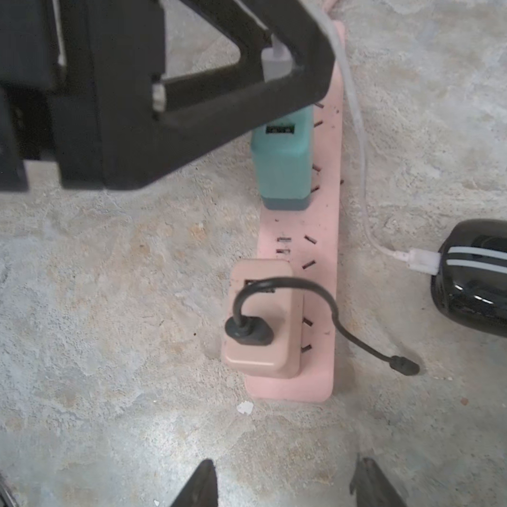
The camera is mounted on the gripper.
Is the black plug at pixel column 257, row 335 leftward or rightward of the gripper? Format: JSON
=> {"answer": "left"}
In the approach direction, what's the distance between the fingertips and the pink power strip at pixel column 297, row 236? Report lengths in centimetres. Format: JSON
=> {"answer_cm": 10.7}
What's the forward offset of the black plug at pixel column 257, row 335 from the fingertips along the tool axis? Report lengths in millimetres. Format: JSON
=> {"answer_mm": 33}
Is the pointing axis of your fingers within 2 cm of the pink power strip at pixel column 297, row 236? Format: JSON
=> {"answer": false}
